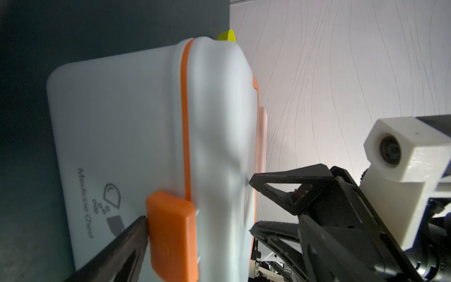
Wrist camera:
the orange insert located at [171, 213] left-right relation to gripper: Left
